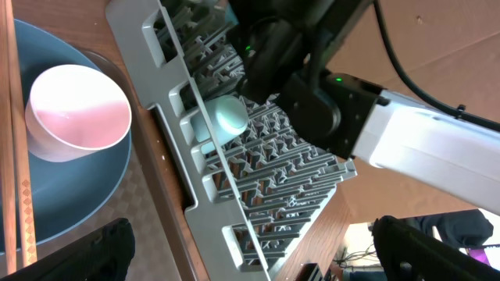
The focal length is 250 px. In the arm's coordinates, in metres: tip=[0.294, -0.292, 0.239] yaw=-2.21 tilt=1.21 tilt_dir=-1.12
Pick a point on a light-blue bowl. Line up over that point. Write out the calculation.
Light-blue bowl: at (73, 184)
Where the gripper would land: (43, 260)
Gap right in the image: about -0.001 m
Gap up in the image: about 0.070 m
Image right, in the arm's axes = (cos(yaw), sin(yaw)) = (cos(-2.21), sin(-2.21)) = (-0.597, -0.803)
Image up, in the arm's axes = (-sin(yaw), cos(yaw)) = (0.803, -0.597)
Move = gap right * image right + gap up * image up = -0.001 * (-0.597, -0.803) + 0.070 * (0.803, -0.597) = (0.057, -0.041) m
New position = tip + move = (0.294, -0.292) + (0.057, -0.041) = (0.351, -0.333) m
Distance to move = sqrt(0.057^2 + (-0.041)^2) = 0.070 m
Lined up before the move (within 0.02 m)? 0.070 >= 0.02, so no
